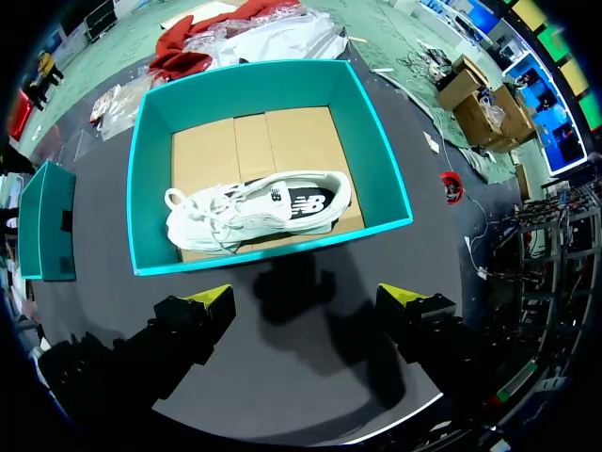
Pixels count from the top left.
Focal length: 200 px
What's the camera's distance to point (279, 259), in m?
0.340 m
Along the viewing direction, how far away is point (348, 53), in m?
1.492 m
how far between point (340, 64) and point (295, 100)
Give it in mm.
122 mm
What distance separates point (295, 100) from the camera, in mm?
361 mm
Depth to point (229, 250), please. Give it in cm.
28.6 cm
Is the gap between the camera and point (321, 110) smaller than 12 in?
No
